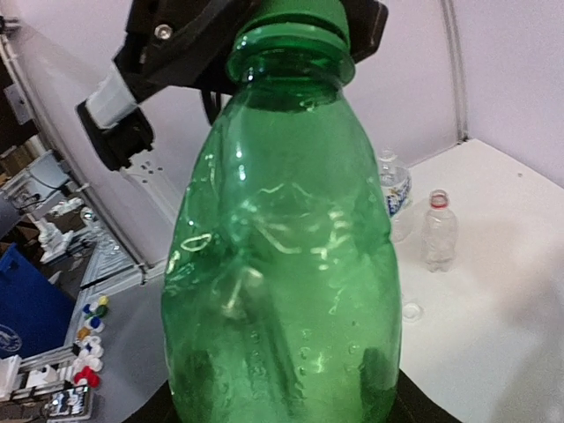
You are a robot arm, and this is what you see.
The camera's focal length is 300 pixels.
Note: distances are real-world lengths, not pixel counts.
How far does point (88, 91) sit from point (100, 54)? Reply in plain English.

Point (100, 54) and point (88, 91) are 86mm apart.

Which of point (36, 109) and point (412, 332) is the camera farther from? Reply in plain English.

Out of point (36, 109) and point (412, 332), the one further from the camera is point (36, 109).

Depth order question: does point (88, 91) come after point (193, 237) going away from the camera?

Yes.

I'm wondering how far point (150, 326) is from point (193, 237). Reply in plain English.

The distance from point (193, 237) to point (150, 326) is 661mm.

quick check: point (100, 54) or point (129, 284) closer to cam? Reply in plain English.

Of point (100, 54) and point (129, 284), the shallower in depth is point (100, 54).

